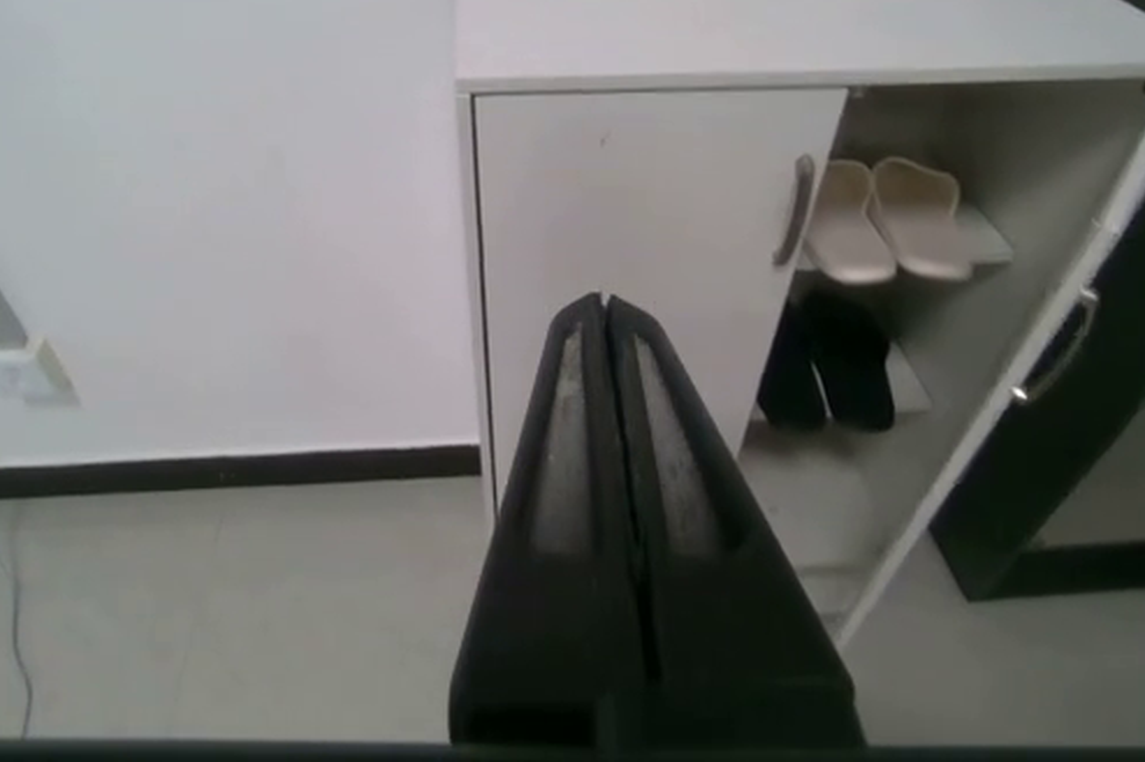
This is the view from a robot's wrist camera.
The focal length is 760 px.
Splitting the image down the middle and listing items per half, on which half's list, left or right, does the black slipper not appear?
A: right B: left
B
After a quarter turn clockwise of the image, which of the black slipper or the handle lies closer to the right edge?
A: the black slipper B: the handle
B
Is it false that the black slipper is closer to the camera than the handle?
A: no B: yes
B
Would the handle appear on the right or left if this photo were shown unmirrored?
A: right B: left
A
